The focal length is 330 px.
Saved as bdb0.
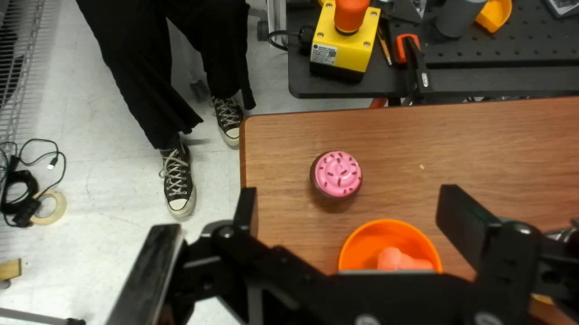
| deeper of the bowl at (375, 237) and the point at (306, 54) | point at (306, 54) |
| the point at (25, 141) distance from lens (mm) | 1159 |
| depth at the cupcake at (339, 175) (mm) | 300 |
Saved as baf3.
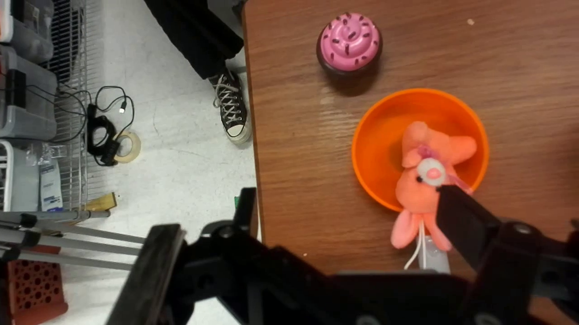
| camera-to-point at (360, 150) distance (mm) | 257 |
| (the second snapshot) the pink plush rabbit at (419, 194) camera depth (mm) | 219 |
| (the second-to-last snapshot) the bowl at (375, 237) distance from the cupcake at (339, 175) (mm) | 76 |
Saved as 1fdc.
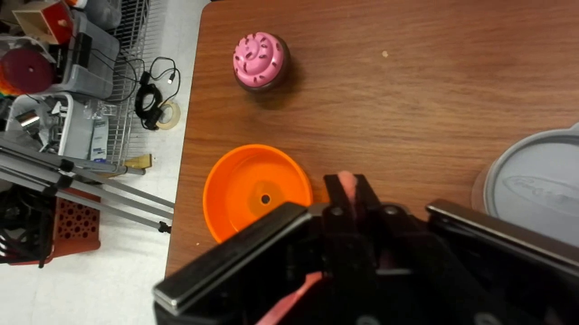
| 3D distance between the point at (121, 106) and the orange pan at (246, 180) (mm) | 1174 |
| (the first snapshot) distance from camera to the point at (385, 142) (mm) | 363 |
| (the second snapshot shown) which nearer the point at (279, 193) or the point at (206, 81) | point at (279, 193) |
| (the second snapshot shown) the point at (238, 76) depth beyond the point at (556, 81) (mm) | 835 |
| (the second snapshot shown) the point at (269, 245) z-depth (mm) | 279 |
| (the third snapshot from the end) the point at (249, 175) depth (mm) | 350 |
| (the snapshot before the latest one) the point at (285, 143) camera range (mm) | 288 |
